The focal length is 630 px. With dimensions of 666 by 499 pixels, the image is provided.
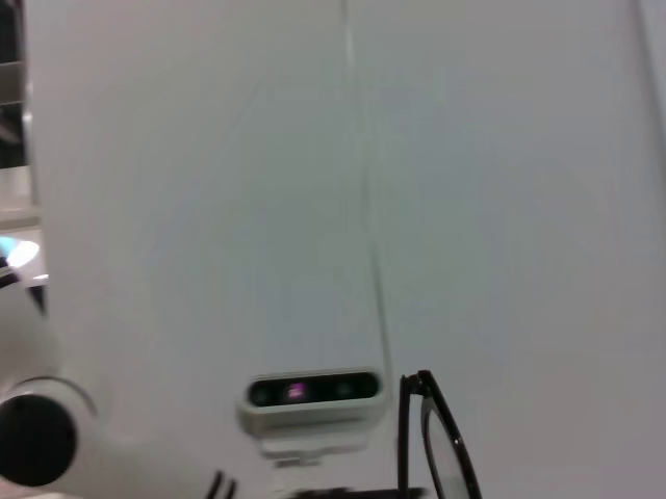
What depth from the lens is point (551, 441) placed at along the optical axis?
74.2 centimetres

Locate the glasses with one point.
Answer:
[442,441]

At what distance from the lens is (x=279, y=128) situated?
0.763m

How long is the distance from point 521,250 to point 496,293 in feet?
0.200

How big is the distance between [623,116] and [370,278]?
368 millimetres

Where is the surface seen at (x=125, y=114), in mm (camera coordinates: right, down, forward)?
(-255, -162, 753)

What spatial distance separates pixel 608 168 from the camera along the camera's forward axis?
30.32 inches

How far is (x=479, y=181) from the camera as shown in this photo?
0.766m

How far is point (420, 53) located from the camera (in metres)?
0.781

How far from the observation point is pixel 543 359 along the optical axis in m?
0.748

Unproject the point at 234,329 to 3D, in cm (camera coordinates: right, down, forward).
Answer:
(-12.3, 9.1, 73.4)

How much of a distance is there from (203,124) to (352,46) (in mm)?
206

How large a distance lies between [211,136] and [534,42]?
415mm

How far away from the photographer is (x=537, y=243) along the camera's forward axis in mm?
759

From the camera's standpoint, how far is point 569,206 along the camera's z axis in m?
0.765
